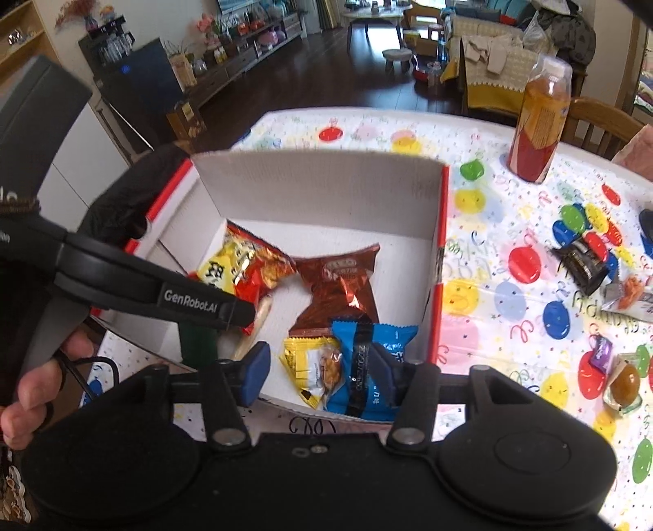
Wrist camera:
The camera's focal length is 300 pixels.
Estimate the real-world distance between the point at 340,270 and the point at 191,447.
about 0.22 m
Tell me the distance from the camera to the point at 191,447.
about 0.05 m
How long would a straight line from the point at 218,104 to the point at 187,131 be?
about 0.64 m
